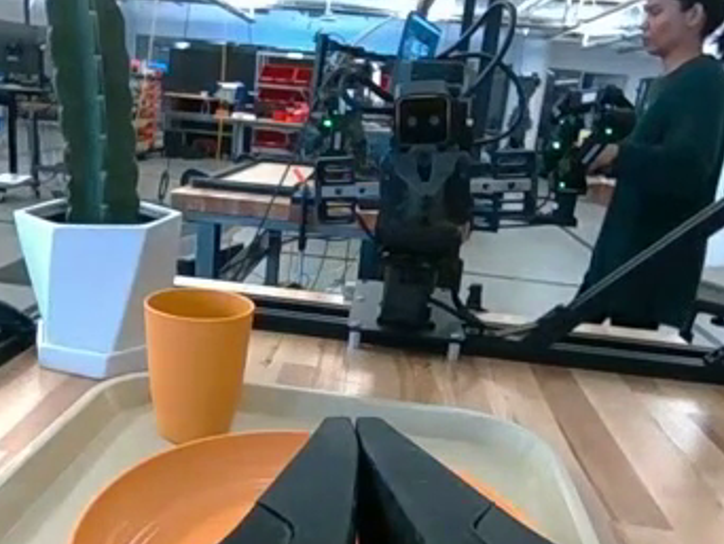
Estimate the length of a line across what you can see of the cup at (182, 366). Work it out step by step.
Physical size: about 6.7 cm
Opposite edges: (149, 366), (244, 366)
Size in the image = 244 - 149 = 95 px
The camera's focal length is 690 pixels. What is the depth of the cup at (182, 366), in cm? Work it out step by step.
Depth = focal length * physical size / size in the image = 690 * 6.7 / 95 = 48.7 cm
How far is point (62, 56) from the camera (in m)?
0.568
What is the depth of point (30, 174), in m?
6.116
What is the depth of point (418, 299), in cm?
74.6
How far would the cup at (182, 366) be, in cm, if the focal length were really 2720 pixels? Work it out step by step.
Depth = focal length * physical size / size in the image = 2720 * 6.7 / 95 = 191.8 cm
